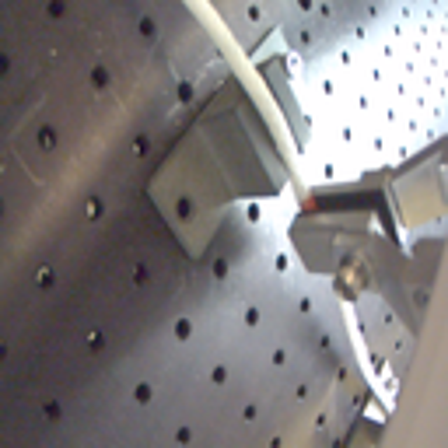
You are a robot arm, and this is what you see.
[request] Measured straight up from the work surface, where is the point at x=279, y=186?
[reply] 29 millimeters
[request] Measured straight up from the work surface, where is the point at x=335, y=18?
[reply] 0 millimeters
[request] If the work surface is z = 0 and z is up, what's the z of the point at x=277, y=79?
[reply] 29 millimeters
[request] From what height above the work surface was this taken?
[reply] 125 millimeters
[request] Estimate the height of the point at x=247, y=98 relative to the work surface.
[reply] 29 millimeters
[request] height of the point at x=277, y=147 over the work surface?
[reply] 29 millimeters
